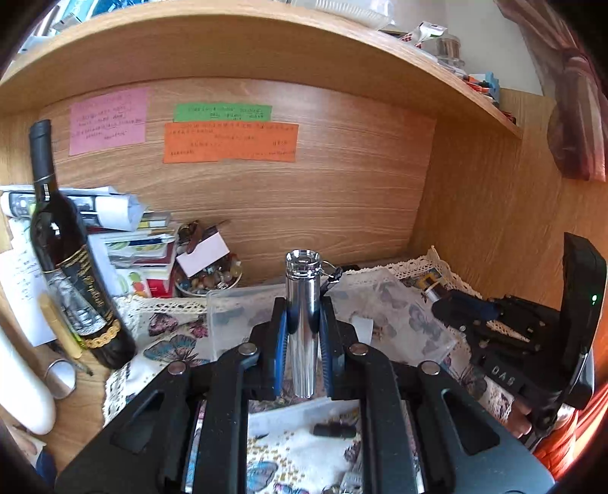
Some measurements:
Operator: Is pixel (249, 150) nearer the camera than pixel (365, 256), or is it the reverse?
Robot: pixel (249, 150)
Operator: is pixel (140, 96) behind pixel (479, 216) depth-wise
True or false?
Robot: false
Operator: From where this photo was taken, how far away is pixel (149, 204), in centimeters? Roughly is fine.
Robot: 30 cm
